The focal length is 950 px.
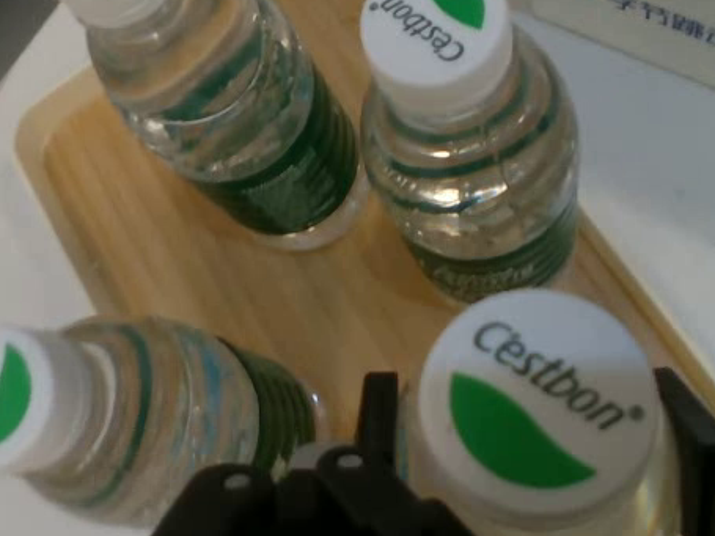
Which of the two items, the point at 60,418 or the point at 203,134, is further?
the point at 203,134

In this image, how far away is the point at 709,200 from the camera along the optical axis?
1.179 feet

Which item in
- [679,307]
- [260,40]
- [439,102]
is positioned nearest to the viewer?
[439,102]

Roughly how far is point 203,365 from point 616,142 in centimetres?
19.8

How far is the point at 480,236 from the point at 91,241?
0.22 m

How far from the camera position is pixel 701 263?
0.35 metres

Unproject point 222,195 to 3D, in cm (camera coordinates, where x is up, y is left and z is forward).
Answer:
(2.4, 4.5, 31.5)

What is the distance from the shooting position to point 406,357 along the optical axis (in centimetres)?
37.1

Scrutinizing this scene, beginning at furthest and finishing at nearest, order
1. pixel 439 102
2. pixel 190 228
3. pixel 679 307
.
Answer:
pixel 190 228 → pixel 679 307 → pixel 439 102

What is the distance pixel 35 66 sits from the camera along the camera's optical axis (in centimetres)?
45.0

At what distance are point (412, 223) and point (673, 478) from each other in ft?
0.40

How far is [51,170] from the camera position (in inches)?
17.07

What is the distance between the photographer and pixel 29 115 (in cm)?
43.6

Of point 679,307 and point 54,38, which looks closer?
point 679,307

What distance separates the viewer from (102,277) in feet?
1.35

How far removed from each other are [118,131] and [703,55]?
0.814 ft

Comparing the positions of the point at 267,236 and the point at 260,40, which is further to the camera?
the point at 267,236

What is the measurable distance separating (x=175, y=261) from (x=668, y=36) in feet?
0.71

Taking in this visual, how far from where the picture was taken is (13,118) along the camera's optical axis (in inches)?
17.59

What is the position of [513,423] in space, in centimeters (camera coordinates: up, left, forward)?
(-2.5, -2.5, 15.4)

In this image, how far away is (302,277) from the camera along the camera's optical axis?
39.0 cm

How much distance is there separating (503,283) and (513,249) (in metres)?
0.03

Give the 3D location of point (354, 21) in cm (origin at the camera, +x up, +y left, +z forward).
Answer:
(10.8, 0.1, 41.5)
